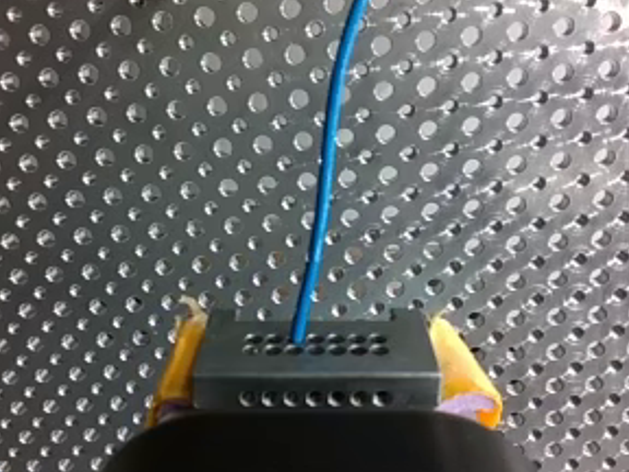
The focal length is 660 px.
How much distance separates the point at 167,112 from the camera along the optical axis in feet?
1.05

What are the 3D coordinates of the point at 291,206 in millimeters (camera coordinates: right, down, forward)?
(-12, -15, 329)

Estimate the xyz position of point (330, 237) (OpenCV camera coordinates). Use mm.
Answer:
(8, 1, 333)

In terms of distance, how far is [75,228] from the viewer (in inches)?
13.40

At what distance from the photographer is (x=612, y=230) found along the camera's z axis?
0.32 meters

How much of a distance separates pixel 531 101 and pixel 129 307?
8.97 inches

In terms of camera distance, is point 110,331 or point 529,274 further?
point 110,331

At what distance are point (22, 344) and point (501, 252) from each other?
263 mm

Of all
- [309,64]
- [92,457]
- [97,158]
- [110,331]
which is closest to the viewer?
[309,64]

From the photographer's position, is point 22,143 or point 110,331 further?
point 110,331

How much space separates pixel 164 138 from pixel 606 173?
21.2cm

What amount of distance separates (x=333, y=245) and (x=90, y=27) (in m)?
0.15

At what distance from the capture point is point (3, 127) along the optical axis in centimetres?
32.7

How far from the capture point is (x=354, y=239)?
33.3cm

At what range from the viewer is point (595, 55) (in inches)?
11.77

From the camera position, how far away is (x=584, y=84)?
0.30 m

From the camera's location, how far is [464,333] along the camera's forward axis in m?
0.34
